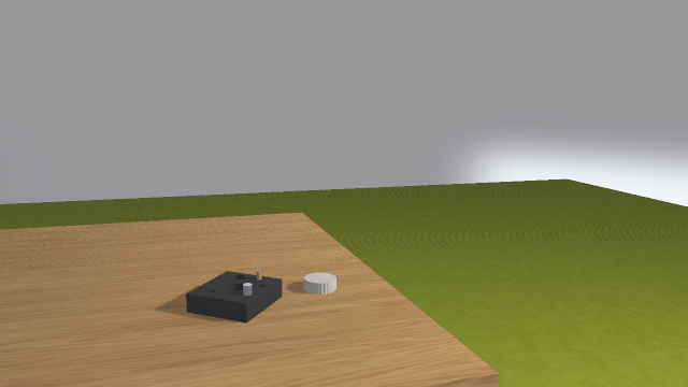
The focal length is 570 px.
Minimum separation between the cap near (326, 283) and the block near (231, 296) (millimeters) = 43
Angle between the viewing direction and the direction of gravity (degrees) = 79
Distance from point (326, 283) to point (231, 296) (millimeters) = 163
